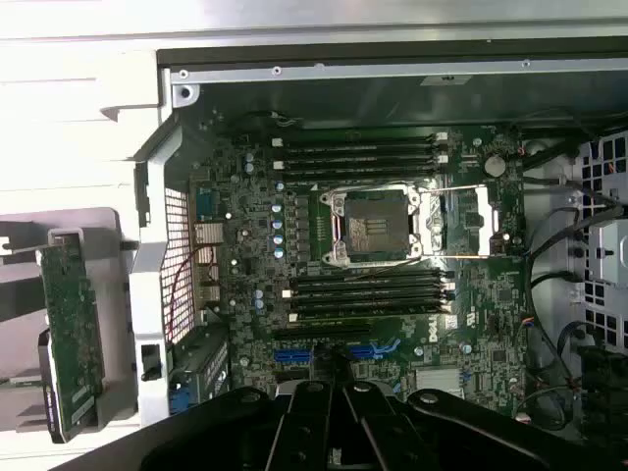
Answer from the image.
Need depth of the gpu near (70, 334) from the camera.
Depth: 31.1 centimetres.
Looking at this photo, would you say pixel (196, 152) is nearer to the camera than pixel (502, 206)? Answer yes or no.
Yes
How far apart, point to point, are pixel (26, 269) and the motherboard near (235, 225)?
Just about 20.7 centimetres.
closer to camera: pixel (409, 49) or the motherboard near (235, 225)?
Pixel (409, 49) is closer to the camera.
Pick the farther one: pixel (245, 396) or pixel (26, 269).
Pixel (26, 269), I'd say.
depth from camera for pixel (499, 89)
That's 25.6 centimetres.
